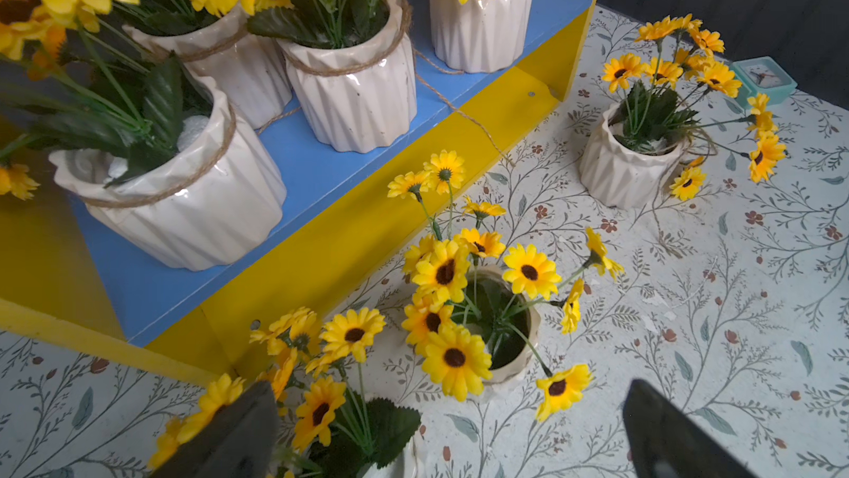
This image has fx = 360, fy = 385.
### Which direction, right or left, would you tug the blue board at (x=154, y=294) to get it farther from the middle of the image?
Left.

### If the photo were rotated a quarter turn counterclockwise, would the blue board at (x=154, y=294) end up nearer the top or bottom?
Bottom.

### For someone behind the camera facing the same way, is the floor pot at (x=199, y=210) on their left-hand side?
Yes.

